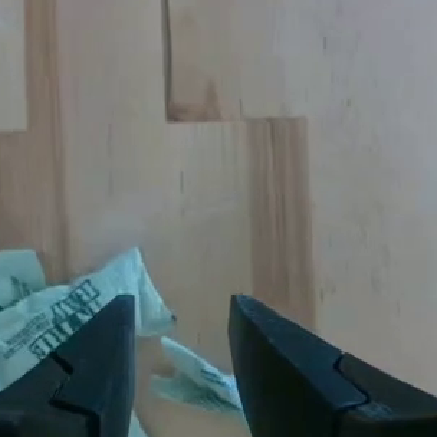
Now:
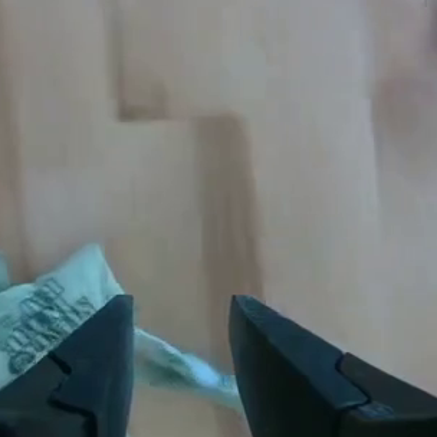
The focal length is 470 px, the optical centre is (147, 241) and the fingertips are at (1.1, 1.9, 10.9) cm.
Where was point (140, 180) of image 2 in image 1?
[187, 183]
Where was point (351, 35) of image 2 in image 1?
[428, 34]
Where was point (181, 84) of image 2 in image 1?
[237, 84]
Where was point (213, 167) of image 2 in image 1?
[266, 172]
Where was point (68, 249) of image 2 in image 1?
[109, 252]
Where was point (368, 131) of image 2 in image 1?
out of view
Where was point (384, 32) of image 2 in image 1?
out of view
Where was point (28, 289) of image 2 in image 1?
[62, 291]
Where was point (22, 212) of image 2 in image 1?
[64, 211]
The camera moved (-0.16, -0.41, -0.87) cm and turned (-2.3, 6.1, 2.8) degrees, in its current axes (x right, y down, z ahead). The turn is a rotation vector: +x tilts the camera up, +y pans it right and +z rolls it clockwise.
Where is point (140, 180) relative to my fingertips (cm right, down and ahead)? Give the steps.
Match in image 1: (187, 183)
Lens distortion: small
Corrected for the turn = (187, 183) rotated by (2.3, -6.1, -2.8) degrees = (134, 163)
Disparity in y = 163 − 180 = -17 px
Pixels from centre = 163 − 241 = -78 px
Depth = (focal length × move down − pixels from centre × move ahead) ÷ disparity = (470 × (-0.41) − (-78) × (-0.87)) ÷ (-17) = (-192.7 − 67.86) ÷ (-17) = -260.56 ÷ (-17) = 15.3 cm
Right of the camera = (x − centre x) × depth ÷ focal length = (140 − 147) × 15.3 ÷ 470 = -0.2 cm
Down from the camera = (y − centre y) × depth ÷ focal length = (180 − 241) × 15.3 ÷ 470 = -2.0 cm
Offset = (right, down, depth) − fingertips = (-0.2, -2.0, 15.3) − (1.1, 1.9, 10.9) = (-1.3, -3.9, 4.4) cm
Would closing now pinch that exact spot? no
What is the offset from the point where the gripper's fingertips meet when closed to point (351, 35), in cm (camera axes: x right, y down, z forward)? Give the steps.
Match in image 1: (428, 34)
Lens distortion: small
Corrected for the turn = (428, 34) rotated by (2.3, -6.1, -2.8) degrees = (358, 11)
Disparity in y = 11 − 35 = -24 px
Pixels from centre = 11 − 241 = -230 px
Depth = (focal length × move down − pixels from centre × move ahead) ÷ disparity = (470 × (-0.41) − (-230) × (-0.87)) ÷ (-24) = (-192.7 − 200.1) ÷ (-24) = -392.8 ÷ (-24) = 16.4 cm
Right of the camera = (x − centre x) × depth ÷ focal length = (351 − 147) × 16.4 ÷ 470 = 7.1 cm
Down from the camera = (y − centre y) × depth ÷ focal length = (35 − 241) × 16.4 ÷ 470 = -7.2 cm
Offset = (right, down, depth) − fingertips = (7.1, -7.2, 16.4) − (1.1, 1.9, 10.9) = (6.0, -9.1, 5.5) cm
Would closing now pinch that exact spot? no
